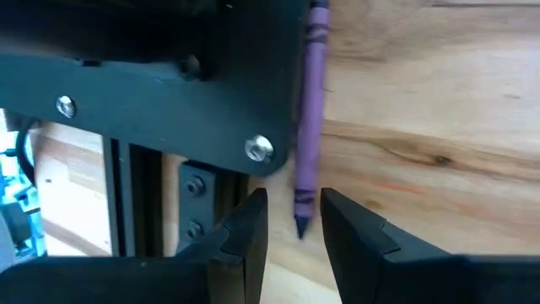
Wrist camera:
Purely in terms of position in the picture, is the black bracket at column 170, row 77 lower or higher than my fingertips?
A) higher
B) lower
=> A
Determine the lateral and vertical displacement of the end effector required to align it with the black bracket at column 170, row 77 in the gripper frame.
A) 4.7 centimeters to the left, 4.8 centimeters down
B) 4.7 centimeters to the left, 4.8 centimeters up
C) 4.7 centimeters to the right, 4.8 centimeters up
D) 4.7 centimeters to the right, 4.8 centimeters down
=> B
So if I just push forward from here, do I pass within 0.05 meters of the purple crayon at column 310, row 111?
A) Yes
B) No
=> A
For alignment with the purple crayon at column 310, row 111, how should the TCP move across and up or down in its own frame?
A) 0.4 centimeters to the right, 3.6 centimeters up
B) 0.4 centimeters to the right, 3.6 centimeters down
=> A
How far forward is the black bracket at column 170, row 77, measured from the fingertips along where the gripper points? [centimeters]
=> 0.7 centimeters
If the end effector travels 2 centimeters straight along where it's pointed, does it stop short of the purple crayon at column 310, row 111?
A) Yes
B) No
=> B
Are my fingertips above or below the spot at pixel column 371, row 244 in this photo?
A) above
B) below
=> A
